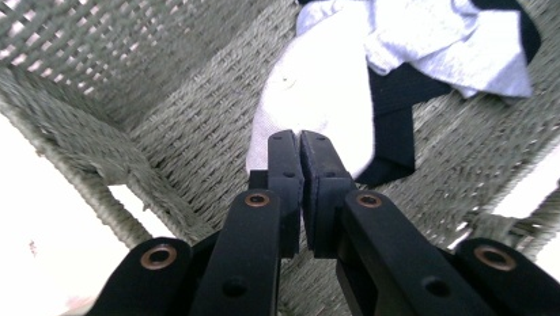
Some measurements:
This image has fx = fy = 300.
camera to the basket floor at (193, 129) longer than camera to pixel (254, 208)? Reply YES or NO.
YES
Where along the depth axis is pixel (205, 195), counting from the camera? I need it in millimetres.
243 mm
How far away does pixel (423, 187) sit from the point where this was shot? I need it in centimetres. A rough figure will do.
25 cm
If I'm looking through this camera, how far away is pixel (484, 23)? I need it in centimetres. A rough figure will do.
24 cm
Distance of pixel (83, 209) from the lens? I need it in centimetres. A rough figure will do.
25 cm
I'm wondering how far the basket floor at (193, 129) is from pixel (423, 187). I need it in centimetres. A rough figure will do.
20 cm
